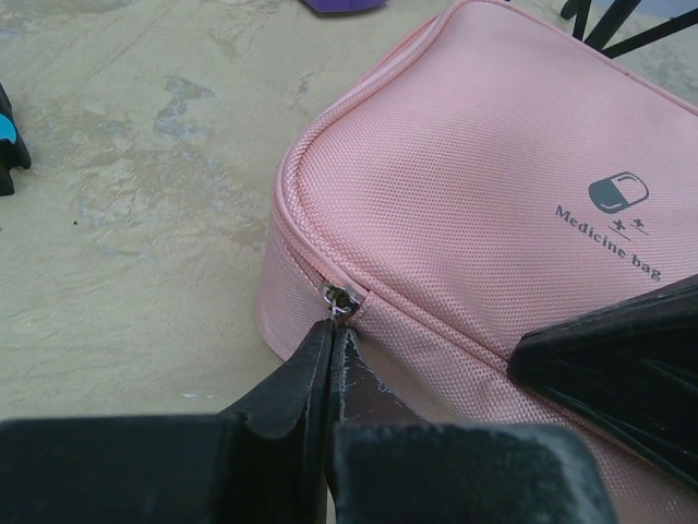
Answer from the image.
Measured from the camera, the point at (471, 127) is 17 centimetres away.
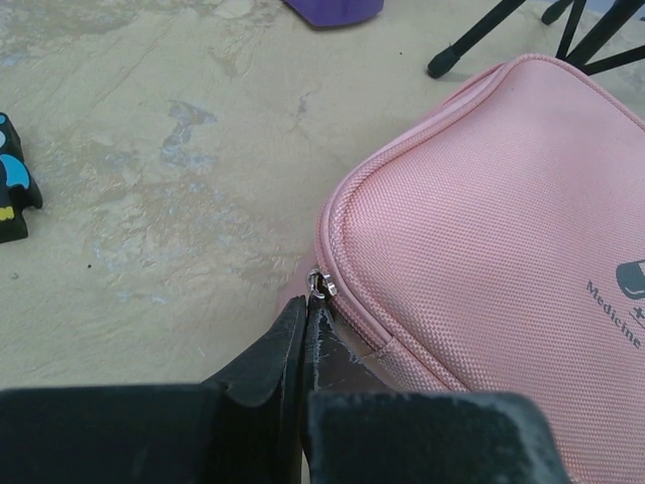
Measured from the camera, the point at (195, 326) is 20 centimetres away.
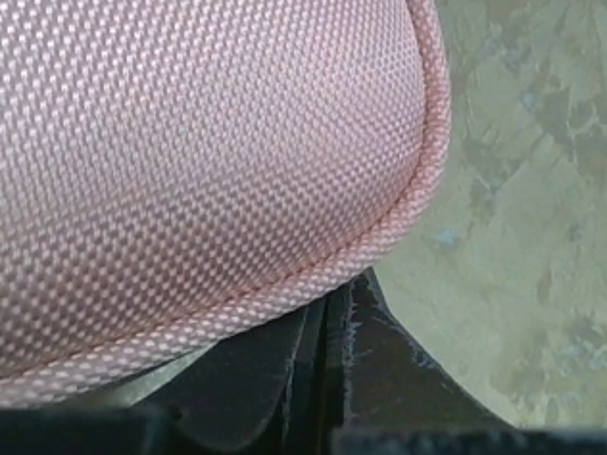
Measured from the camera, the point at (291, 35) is 11 centimetres away.
